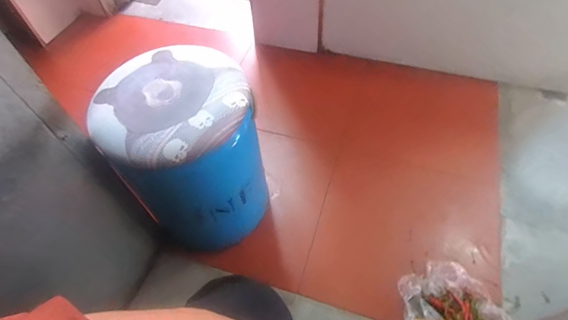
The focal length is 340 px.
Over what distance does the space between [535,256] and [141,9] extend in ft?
5.16

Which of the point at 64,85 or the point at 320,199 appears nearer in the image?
the point at 320,199

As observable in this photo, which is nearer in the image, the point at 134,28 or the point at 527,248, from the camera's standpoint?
the point at 527,248

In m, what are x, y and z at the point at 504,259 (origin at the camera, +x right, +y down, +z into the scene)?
(0.529, 0.238, 0.828)

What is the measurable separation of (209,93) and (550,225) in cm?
87.0

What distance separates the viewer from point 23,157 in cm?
49.0

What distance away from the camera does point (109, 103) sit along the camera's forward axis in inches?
24.89

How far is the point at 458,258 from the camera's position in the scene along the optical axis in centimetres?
84.9

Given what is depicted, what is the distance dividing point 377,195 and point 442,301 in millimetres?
291

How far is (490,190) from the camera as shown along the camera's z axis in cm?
93.1

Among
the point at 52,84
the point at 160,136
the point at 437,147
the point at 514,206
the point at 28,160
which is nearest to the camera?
the point at 28,160

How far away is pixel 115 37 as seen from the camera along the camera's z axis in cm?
129.9

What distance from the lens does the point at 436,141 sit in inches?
39.94

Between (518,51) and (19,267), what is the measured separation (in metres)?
1.35

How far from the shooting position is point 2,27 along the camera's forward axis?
131.6cm

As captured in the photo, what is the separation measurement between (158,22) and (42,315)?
1324 mm

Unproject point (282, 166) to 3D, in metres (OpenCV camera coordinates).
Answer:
(-0.004, 0.019, 1.003)

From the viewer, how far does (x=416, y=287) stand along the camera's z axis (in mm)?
789

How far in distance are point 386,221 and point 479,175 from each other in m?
0.30

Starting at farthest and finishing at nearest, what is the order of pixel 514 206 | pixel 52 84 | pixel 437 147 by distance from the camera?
pixel 52 84 > pixel 437 147 > pixel 514 206

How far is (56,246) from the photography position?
1.901 ft

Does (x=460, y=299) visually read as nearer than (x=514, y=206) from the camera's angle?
Yes

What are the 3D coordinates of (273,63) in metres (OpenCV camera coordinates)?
(-0.038, -0.348, 1.235)
